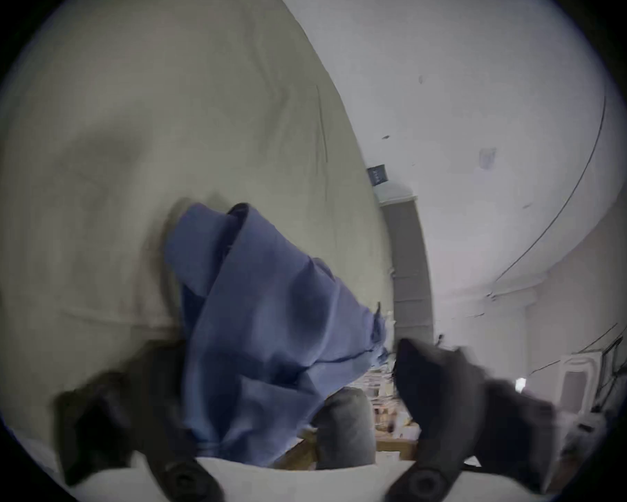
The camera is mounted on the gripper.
Between the spot at pixel (443, 184) and the spot at pixel (270, 165), the one that comes first in depth is the spot at pixel (270, 165).
Of the spot at pixel (397, 236) and the spot at pixel (223, 151), the shallower in depth is the spot at pixel (223, 151).
The image puts the spot at pixel (412, 164) at a depth of 125 cm.
The estimated distance from the spot at pixel (390, 137) to the spot at pixel (397, 236) is 69 cm.
